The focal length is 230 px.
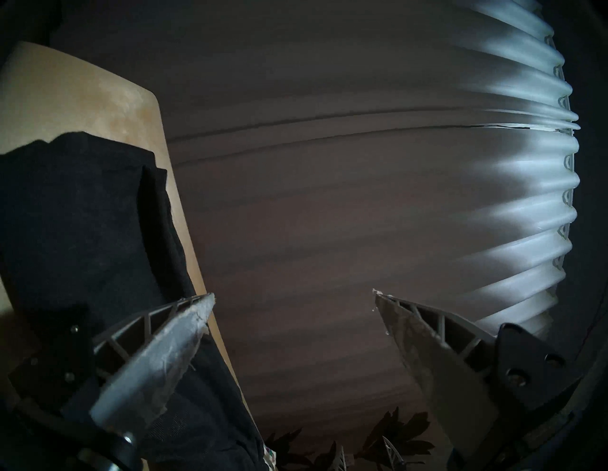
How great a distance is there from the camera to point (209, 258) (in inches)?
37.08

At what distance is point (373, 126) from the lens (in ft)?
2.769

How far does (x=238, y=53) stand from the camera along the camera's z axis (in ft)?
2.332

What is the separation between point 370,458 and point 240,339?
1.012 meters

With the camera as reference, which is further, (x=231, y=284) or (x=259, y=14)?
(x=231, y=284)

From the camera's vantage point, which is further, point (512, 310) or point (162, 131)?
point (512, 310)

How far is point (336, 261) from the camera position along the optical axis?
3.317 feet

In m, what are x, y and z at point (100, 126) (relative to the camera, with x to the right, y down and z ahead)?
(-0.204, -0.111, 0.199)

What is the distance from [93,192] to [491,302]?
172.5cm

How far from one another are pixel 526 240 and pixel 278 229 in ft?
4.608

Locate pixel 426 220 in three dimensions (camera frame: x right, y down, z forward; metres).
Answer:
(0.575, -0.059, 1.005)

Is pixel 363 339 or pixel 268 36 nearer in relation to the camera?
pixel 268 36

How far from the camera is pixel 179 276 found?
260 mm

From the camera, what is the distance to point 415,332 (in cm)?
7.8

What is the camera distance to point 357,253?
1010 mm

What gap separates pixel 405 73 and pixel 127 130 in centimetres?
94.9

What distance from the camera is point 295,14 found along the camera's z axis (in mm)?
685
